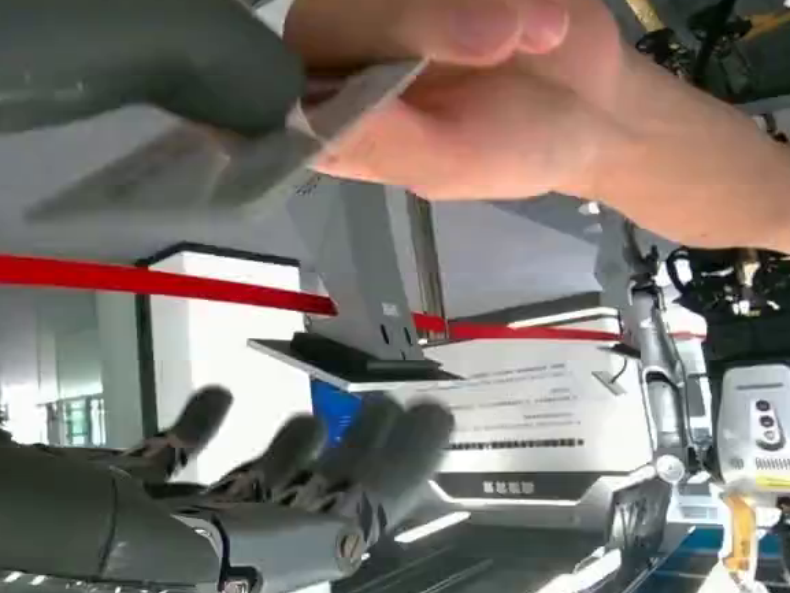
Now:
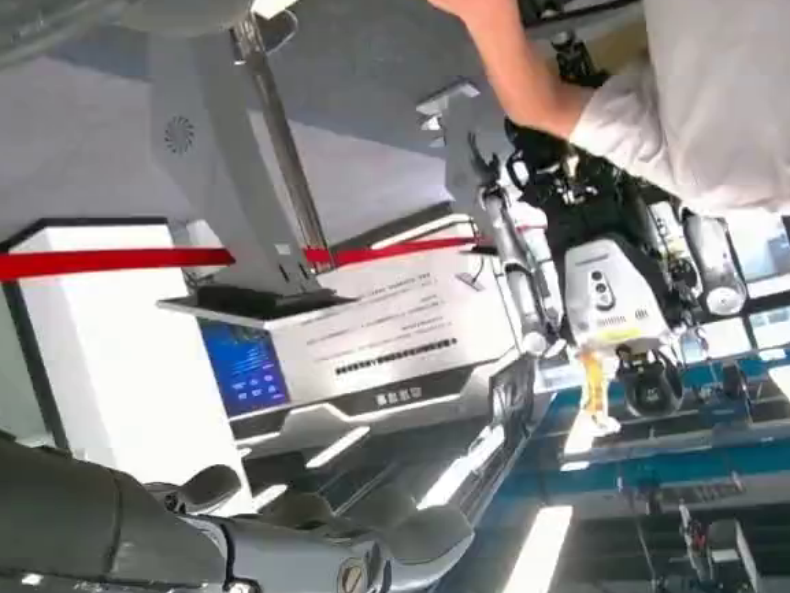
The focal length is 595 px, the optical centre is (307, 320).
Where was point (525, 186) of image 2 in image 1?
[685, 287]
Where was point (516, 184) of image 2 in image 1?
[676, 283]
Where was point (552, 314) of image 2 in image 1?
[699, 438]
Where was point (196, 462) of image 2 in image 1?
hidden
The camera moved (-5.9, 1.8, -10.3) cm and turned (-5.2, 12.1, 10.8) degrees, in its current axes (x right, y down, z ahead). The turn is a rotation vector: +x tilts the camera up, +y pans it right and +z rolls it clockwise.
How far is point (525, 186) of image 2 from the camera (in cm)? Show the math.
Same point in image 1: (685, 287)
Lens distortion: small
Without the rotation = (685, 287) rotated by (5.2, -12.1, -10.8) degrees = (516, 185)
Disparity in x = 516 − 525 = -9 px, too small to triangulate
Depth ≈ 204.3 cm
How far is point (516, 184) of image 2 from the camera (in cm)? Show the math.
Same point in image 1: (676, 283)
Lens distortion: small
Without the rotation = (676, 283) rotated by (5.2, -12.1, -10.8) degrees = (508, 183)
Disparity in x = 508 − 516 = -8 px, too small to triangulate
Depth ≈ 213.6 cm
